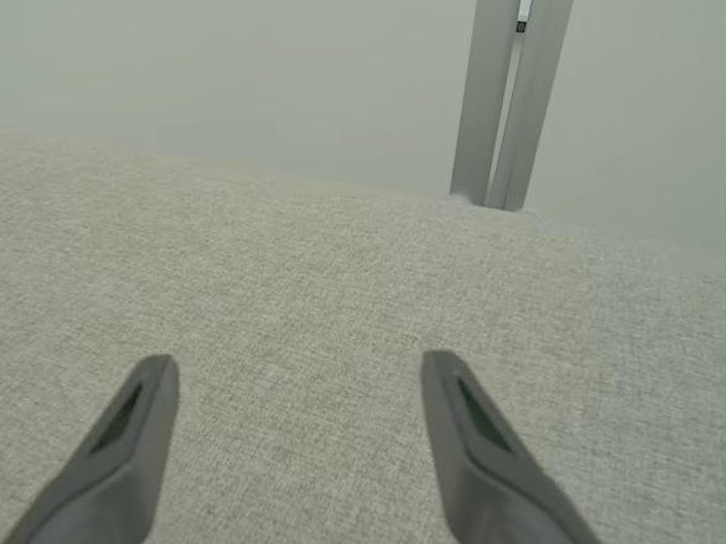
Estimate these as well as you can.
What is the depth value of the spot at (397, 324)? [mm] 228 mm.
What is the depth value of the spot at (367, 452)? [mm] 172 mm.
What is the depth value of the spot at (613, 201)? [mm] 614 mm.
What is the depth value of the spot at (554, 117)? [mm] 598 mm.
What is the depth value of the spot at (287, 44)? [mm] 657 mm.
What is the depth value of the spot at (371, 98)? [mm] 654 mm.
